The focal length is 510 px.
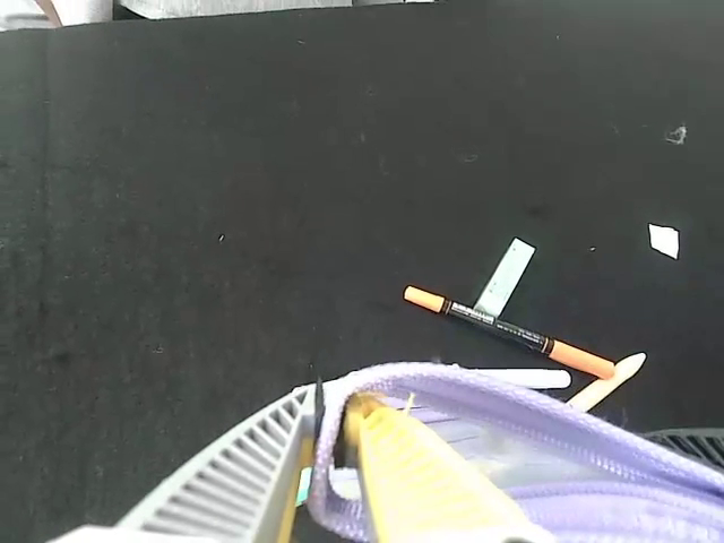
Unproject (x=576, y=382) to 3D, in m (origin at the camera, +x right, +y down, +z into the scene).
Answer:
(0.144, 0.074, 0.329)

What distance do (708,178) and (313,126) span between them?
309 millimetres

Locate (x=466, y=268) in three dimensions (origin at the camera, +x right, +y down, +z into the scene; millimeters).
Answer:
(79, 2, 350)

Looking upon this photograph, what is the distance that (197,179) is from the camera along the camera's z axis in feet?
1.162

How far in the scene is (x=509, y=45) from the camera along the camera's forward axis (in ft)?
1.416

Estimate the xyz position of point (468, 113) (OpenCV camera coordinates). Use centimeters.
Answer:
(9.2, -11.9, 40.1)

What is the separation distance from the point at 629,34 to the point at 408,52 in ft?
0.666

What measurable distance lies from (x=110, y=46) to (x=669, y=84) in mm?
451

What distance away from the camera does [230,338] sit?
0.316 metres

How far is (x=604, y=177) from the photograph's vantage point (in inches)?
15.41

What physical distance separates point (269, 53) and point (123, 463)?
304mm

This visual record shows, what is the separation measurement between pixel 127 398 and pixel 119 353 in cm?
2.7

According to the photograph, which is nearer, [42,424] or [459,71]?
[42,424]

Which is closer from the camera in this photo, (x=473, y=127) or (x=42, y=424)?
(x=42, y=424)

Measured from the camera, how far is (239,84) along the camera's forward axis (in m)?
0.387

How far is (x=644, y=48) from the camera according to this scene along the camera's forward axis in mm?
448

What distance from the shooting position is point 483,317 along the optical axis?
0.338m

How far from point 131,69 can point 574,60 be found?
0.354 meters

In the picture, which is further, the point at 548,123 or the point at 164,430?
the point at 548,123

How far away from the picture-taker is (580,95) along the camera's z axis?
0.420 meters

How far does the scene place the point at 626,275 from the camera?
36.1 cm
